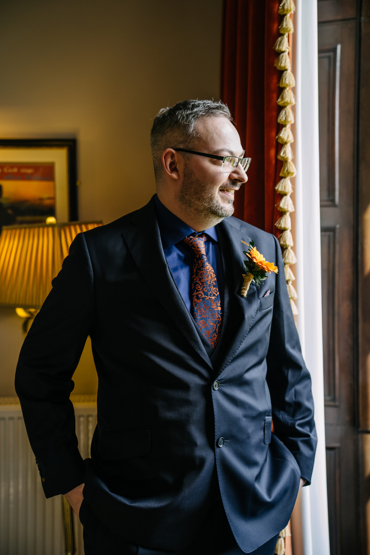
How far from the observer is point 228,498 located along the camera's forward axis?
0.95 meters

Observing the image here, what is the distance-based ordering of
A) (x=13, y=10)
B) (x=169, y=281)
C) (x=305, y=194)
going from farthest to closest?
(x=13, y=10) → (x=305, y=194) → (x=169, y=281)

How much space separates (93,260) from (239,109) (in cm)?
98

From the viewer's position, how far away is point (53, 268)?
5.16 ft

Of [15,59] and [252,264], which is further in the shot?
[15,59]

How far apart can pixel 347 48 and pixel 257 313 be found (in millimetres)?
1222

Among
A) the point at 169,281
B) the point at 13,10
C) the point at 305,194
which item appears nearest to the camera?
the point at 169,281

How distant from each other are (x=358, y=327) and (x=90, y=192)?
1508mm

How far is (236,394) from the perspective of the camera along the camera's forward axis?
984 millimetres

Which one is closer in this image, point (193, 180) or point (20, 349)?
point (193, 180)

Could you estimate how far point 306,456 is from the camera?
1165 mm

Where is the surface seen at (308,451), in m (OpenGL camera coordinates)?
(0.41, -0.57, -1.17)

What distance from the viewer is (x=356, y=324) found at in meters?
1.52

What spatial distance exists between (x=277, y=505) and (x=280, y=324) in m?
0.53

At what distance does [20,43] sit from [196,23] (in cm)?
97

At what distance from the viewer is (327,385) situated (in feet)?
5.05

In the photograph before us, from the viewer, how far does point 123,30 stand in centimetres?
193

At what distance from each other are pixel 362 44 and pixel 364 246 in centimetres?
83

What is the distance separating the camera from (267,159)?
4.42ft

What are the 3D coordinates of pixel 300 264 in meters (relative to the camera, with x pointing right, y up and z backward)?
(0.44, 0.05, -1.34)

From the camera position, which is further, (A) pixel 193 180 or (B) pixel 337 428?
(B) pixel 337 428

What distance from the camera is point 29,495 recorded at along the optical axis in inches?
65.6

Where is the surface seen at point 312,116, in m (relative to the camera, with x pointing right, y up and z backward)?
(0.49, 0.62, -1.36)
